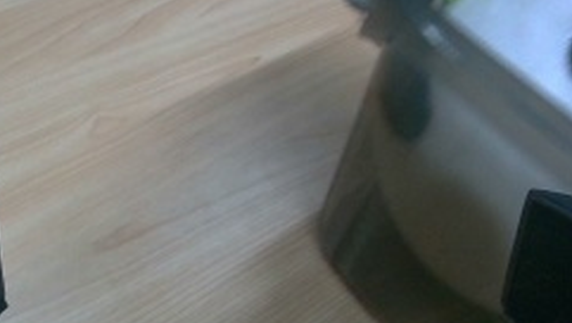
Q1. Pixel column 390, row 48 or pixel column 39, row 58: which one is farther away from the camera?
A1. pixel column 39, row 58

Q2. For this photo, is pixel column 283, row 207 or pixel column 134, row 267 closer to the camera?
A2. pixel column 134, row 267

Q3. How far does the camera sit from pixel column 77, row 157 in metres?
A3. 0.233 m

